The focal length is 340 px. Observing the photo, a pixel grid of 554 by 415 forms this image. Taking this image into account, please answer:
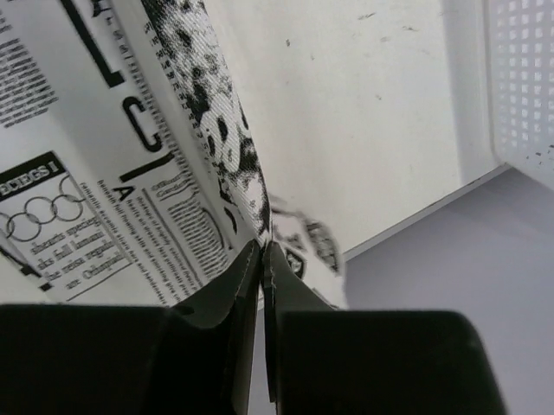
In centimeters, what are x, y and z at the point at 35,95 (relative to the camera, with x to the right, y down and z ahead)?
(-15.0, -7.3, 20.8)

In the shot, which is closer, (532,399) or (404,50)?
(532,399)

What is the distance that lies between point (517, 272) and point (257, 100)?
267mm

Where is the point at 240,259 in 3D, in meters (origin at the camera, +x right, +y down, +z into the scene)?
(-0.013, 0.016, 0.118)

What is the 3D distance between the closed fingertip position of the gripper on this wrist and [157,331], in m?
0.117

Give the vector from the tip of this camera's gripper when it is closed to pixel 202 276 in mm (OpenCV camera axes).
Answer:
(-57, 37, 136)

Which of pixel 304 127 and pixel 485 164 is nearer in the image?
pixel 304 127

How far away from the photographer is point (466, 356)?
0.106 ft

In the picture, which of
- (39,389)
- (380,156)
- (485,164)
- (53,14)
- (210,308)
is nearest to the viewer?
(39,389)

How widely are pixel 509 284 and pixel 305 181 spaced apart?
0.196m

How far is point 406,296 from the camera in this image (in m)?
0.313

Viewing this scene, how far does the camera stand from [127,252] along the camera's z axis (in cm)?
25.9

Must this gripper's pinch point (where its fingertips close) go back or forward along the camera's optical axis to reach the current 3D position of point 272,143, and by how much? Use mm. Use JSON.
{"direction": "forward", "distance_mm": 120}

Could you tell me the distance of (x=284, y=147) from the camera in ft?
0.900

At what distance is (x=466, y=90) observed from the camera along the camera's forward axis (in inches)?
12.49

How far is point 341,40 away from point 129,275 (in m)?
0.248

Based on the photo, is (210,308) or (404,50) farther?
(404,50)

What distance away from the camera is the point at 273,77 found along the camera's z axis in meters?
0.254

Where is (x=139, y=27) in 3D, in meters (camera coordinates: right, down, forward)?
(-0.088, -0.119, 0.215)

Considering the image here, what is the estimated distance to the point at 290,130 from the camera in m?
0.272

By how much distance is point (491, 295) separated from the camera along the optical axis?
0.285 m

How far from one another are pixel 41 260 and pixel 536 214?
0.444m

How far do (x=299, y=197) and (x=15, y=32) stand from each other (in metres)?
0.218

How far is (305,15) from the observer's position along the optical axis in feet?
0.812

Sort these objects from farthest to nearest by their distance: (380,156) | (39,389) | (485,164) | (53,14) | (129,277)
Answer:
(485,164)
(380,156)
(129,277)
(53,14)
(39,389)

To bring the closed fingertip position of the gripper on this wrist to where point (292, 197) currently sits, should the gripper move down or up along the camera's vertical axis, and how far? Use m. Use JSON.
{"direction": "up", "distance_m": 0.029}

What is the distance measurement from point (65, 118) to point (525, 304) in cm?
36.5
